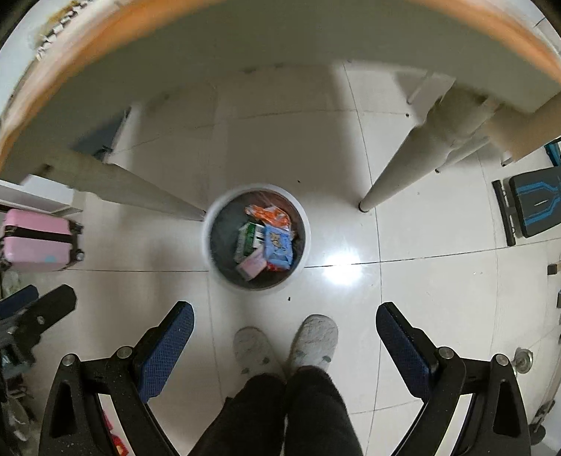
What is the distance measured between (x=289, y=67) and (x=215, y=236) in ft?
2.76

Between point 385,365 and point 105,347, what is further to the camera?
point 105,347

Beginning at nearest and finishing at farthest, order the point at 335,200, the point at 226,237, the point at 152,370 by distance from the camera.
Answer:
the point at 152,370
the point at 226,237
the point at 335,200

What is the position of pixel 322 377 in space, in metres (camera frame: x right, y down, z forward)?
(0.115, 0.414, 0.530)

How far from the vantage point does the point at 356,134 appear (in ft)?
2.52

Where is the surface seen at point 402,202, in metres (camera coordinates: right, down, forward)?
(0.426, -0.092, 0.716)

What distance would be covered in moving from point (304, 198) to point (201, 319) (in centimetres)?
55.5

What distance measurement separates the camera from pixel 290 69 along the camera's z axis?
33.44 inches

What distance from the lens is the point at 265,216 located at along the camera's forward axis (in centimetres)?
56.9

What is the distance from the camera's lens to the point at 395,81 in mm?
786

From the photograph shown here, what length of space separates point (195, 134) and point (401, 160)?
0.81m

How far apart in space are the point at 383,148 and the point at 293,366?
0.81m

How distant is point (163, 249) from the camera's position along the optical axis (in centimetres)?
78.5

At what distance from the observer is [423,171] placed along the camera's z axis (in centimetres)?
31.0

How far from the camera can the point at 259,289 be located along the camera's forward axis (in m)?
0.48

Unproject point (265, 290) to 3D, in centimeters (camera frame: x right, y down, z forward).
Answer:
(-3.3, 13.3, 47.1)

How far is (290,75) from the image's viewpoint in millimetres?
843

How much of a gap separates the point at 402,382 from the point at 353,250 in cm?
55.4

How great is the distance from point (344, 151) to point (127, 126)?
108.3cm

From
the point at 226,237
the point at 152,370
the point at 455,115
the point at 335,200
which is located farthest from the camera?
the point at 335,200

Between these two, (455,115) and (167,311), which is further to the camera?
(167,311)

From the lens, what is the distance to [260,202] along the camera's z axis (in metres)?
0.57

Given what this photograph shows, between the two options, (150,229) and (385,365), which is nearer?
(385,365)
